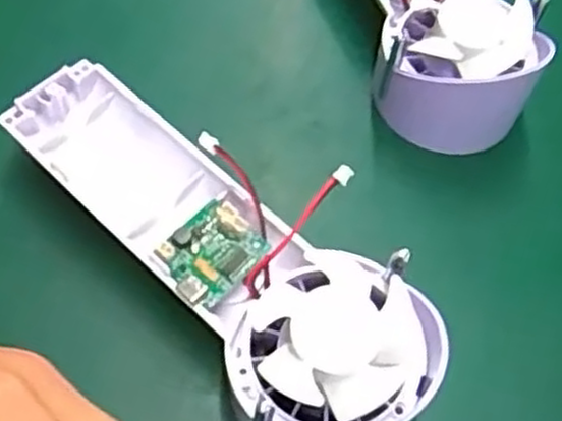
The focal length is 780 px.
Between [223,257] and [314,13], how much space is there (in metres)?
0.15

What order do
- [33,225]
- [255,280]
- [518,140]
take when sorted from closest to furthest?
1. [255,280]
2. [33,225]
3. [518,140]

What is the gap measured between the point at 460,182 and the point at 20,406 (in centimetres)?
19.7

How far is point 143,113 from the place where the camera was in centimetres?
28.4

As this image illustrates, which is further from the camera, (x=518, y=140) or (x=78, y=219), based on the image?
(x=518, y=140)

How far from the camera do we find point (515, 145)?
32.7cm

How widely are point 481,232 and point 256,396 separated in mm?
129

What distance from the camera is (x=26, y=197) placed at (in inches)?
11.80

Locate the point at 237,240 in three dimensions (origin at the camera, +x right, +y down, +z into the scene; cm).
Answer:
(-1.4, 1.0, 26.1)

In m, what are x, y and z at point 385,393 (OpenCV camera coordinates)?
(0.030, 0.051, 0.224)

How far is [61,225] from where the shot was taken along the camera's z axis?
295 mm

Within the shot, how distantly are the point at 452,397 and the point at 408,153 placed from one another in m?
0.10

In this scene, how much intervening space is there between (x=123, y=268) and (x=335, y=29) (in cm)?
14.6

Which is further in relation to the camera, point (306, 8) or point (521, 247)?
point (306, 8)

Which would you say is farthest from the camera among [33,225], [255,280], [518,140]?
[518,140]

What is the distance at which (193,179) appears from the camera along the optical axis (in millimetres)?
278

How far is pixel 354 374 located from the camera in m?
0.22

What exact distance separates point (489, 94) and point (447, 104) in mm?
17

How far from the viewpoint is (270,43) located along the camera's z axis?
34.3 cm

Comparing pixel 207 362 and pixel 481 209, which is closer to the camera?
pixel 207 362

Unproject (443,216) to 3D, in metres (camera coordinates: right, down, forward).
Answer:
(0.067, 0.002, 0.320)

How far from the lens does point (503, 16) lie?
291 mm

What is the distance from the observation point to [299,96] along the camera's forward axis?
32.5 centimetres
